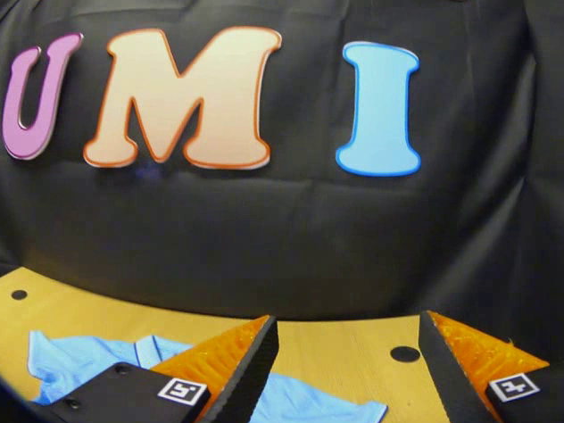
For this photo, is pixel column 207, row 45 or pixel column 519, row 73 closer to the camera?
pixel column 207, row 45
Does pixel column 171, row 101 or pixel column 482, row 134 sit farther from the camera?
pixel column 482, row 134
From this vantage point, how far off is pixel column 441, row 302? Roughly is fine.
~58 cm
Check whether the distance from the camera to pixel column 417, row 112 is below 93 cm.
yes
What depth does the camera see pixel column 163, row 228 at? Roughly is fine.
~48 cm
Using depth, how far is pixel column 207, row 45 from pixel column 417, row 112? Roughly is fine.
~44 cm
